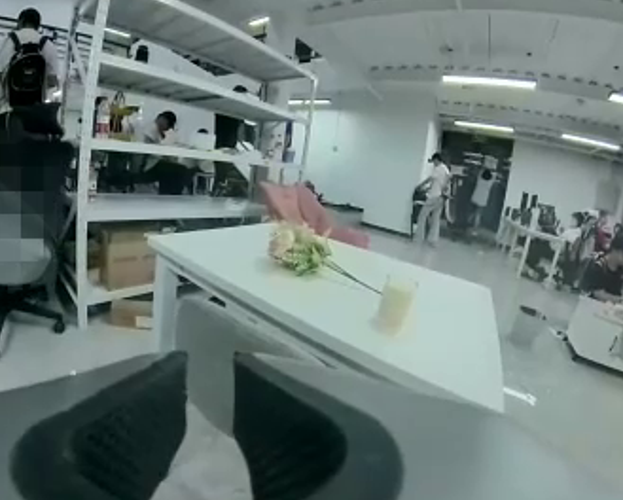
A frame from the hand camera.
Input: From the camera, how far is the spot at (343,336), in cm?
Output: Somewhere near 46.2 cm.
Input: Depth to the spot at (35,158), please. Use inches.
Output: Looks like 35.8 in.
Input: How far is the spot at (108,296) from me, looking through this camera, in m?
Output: Around 1.289 m.
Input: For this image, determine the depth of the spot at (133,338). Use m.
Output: Around 1.297 m.
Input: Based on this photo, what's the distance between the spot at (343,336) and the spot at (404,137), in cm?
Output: Best guess: 572.0 cm.
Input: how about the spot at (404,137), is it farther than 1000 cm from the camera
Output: No
